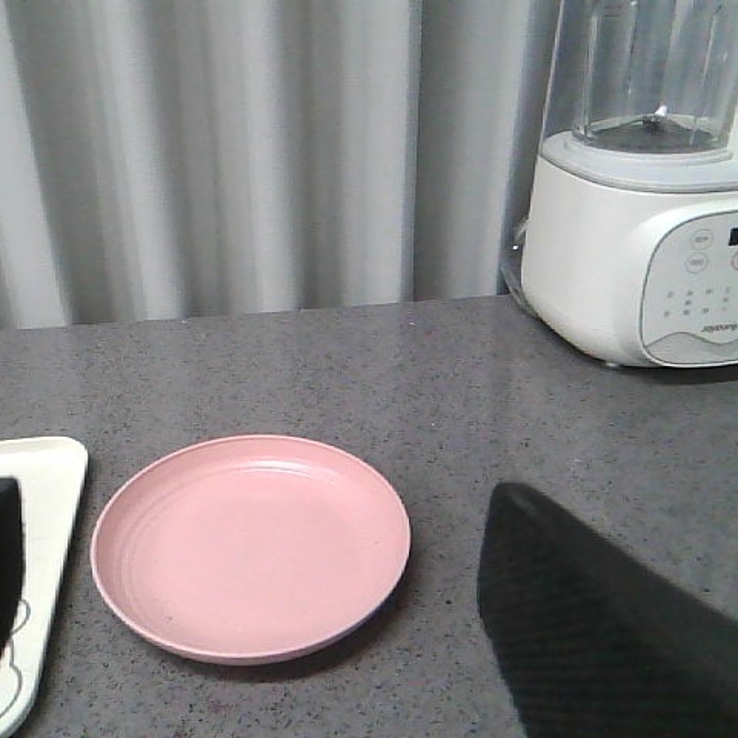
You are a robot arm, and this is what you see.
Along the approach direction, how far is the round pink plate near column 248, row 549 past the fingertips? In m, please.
0.307 metres
